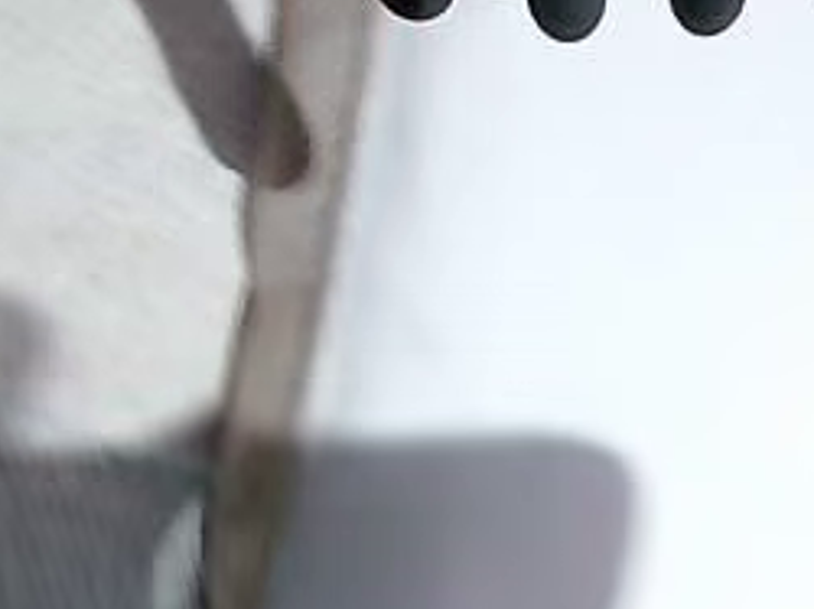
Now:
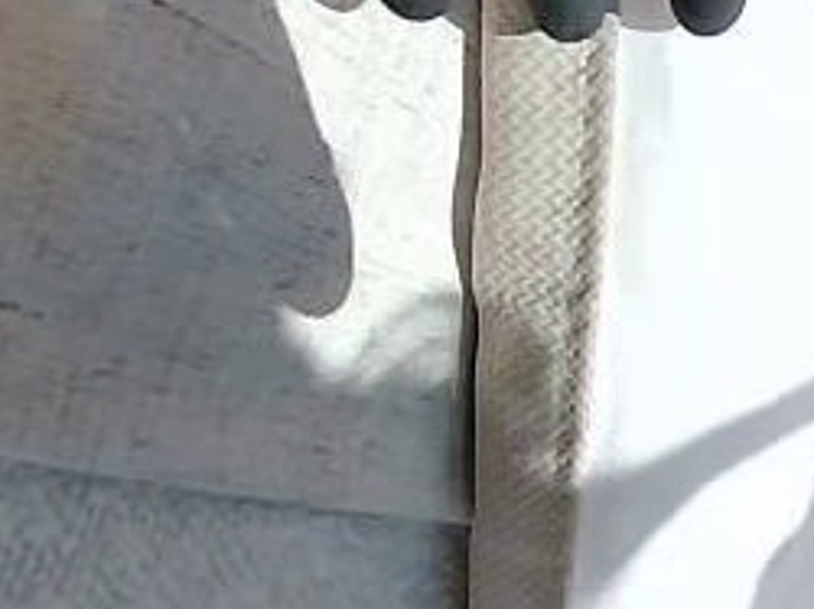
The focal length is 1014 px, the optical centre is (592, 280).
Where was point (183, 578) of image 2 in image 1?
out of view
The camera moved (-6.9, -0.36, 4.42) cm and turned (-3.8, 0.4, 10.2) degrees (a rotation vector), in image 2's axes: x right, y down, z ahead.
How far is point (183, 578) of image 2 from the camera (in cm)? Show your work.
Match in image 1: out of view, so can't triangulate
Depth by eye ≈ 20.1 cm
